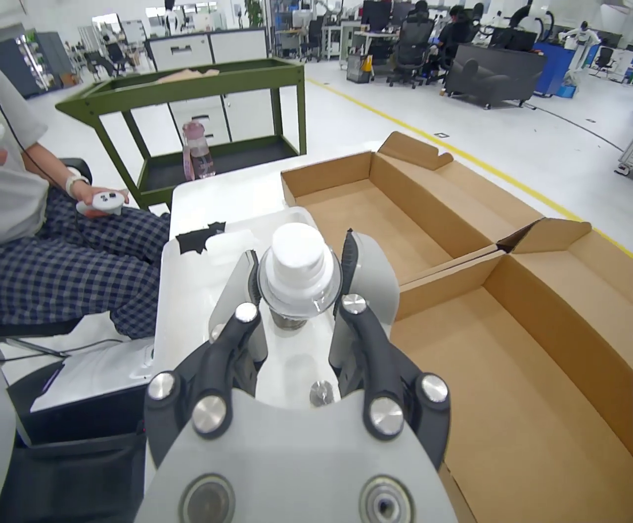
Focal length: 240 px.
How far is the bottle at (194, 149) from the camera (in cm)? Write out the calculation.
Actual size ≈ 10.1 cm
Endpoints: (183, 153), (208, 146)
Size in the image = √((208 - 183)² + (153 - 146)²) = 26 px
Depth = focal length · actual size / size in the image = 240 · 10.1 / 26 = 93.2 cm
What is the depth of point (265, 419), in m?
0.057
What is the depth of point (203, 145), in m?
0.926
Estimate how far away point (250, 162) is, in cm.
104.7
